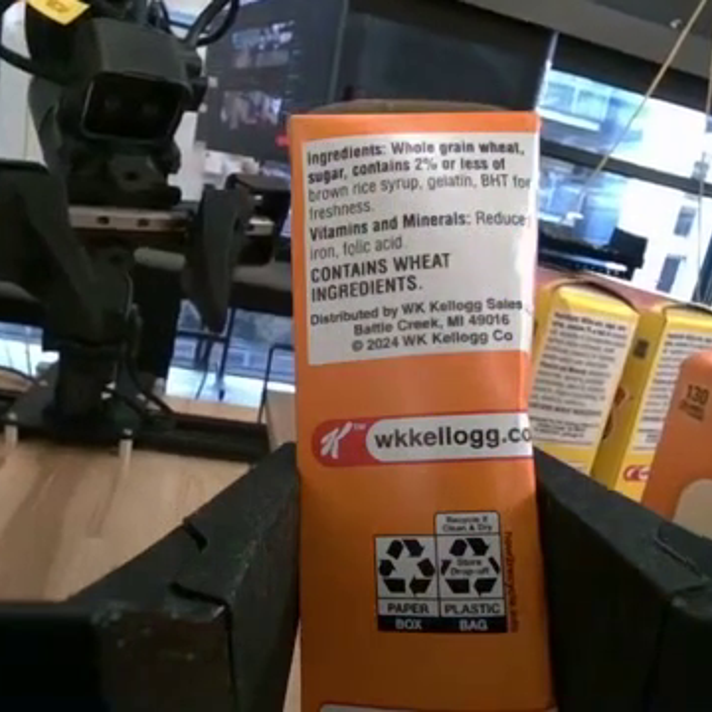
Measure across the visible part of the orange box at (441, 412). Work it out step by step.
Actual span ≈ 3.1 cm
Endpoints: (297, 416), (525, 411)
Span in the image = √((525 − 297)² + (416 − 411)²) = 228 px
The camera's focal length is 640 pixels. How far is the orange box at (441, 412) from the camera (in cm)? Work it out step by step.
Distance = focal length × actual span / span in the image = 640 × 3.1 / 228 = 8.7 cm
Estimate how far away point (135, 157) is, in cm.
32.7
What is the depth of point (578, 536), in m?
0.07
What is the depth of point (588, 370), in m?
0.24
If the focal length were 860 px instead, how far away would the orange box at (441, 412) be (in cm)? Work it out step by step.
Distance = focal length × actual span / span in the image = 860 × 3.1 / 228 = 11.7 cm
